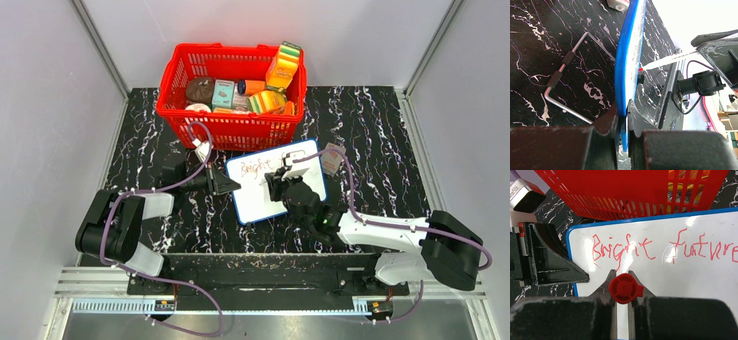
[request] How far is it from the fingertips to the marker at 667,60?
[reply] Distance is 8.2 centimetres.
